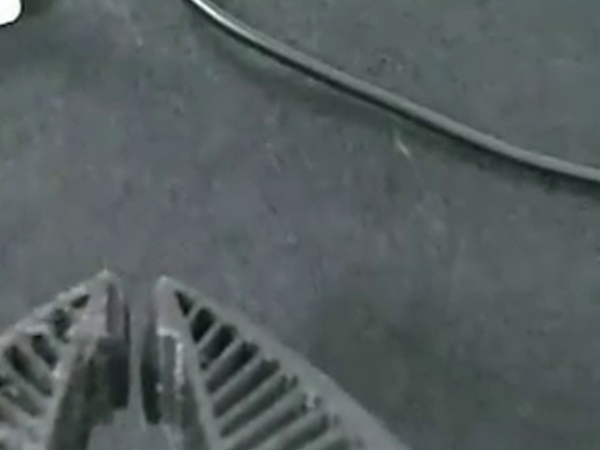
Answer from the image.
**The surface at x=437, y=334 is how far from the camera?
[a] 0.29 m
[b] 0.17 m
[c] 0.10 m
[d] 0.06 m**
[b] 0.17 m

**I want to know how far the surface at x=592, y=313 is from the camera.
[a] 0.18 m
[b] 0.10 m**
[a] 0.18 m

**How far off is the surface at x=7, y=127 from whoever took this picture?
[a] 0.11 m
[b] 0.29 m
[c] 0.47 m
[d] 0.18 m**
[d] 0.18 m

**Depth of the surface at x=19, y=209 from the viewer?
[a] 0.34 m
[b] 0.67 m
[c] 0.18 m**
[c] 0.18 m

